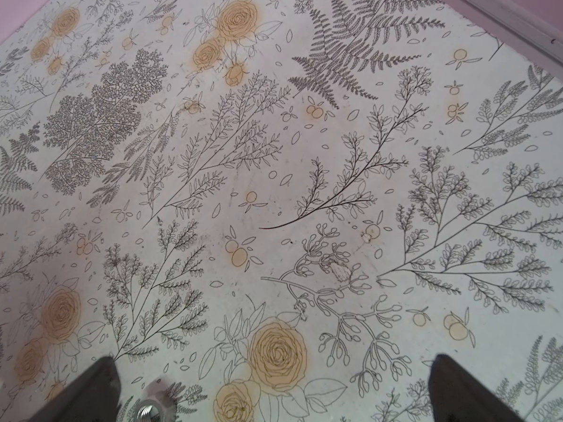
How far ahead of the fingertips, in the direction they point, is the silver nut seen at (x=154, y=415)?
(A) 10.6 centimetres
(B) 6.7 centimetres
B
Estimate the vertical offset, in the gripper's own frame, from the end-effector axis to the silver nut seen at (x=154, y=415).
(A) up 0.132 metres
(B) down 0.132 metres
B
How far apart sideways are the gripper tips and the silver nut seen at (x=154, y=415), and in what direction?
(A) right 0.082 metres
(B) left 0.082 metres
B
